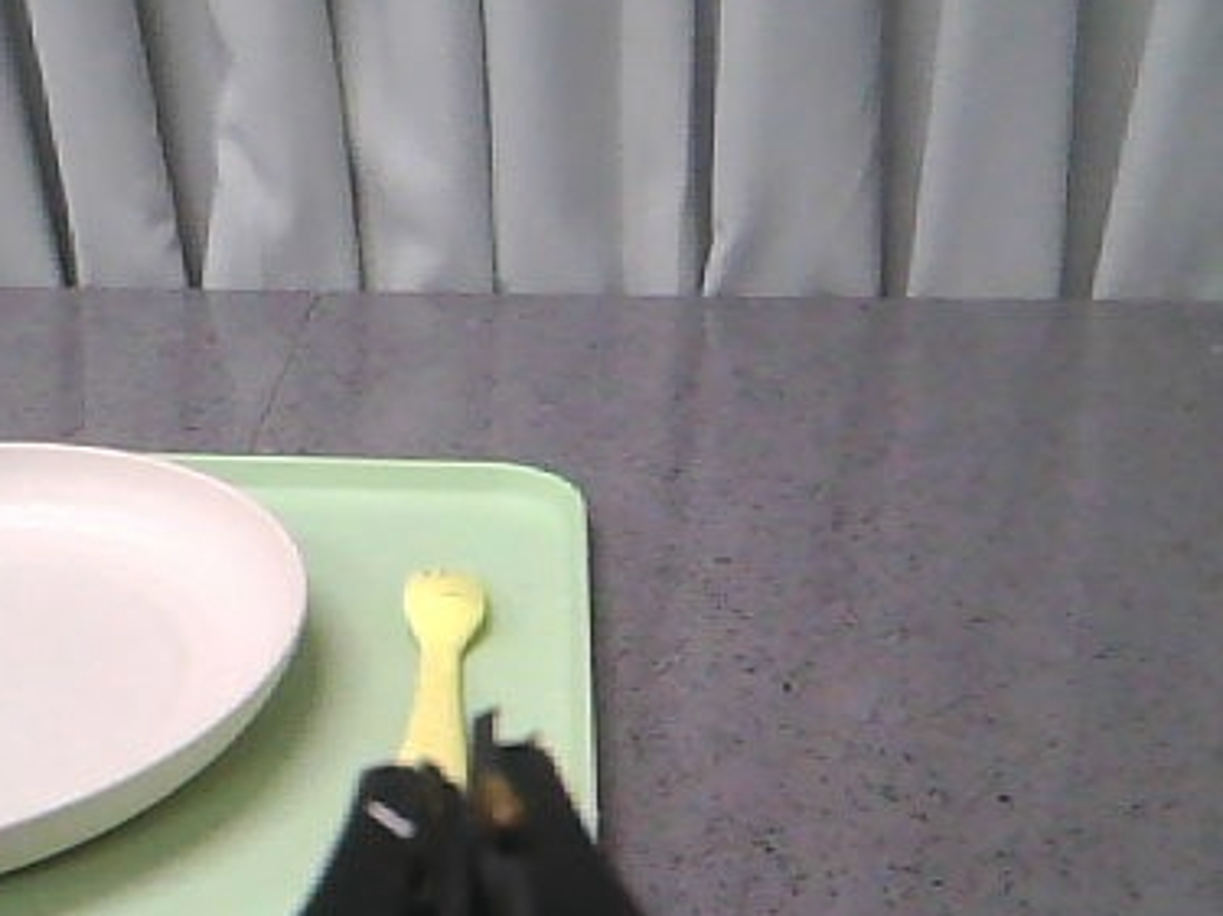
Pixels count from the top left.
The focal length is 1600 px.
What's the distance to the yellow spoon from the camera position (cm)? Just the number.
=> 50.3
